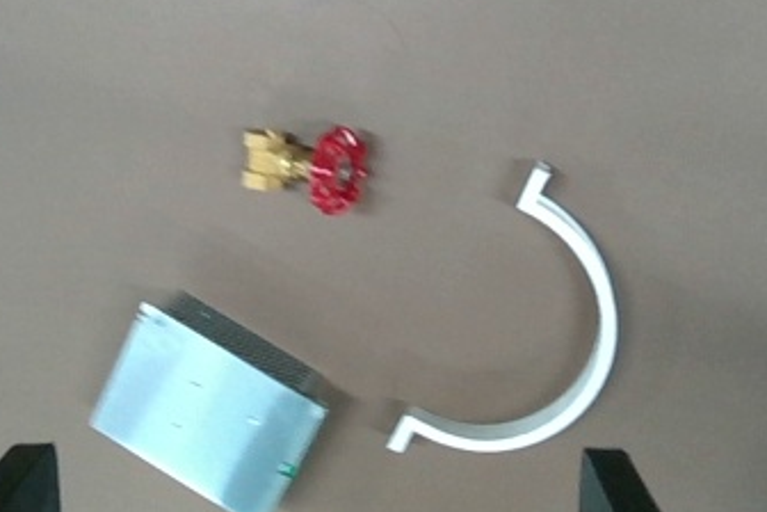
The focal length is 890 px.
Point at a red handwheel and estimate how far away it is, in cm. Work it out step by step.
Position in the image: (338, 161)
Edge pixels: (338, 126), (338, 213)
Apparent size = 213 - 126 = 87 px
True size: about 5.0 cm
Depth = focal length * true size / apparent size = 890 * 5.0 / 87 = 51.1 cm
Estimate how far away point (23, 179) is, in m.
0.596
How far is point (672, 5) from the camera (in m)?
0.491
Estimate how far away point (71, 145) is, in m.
0.585
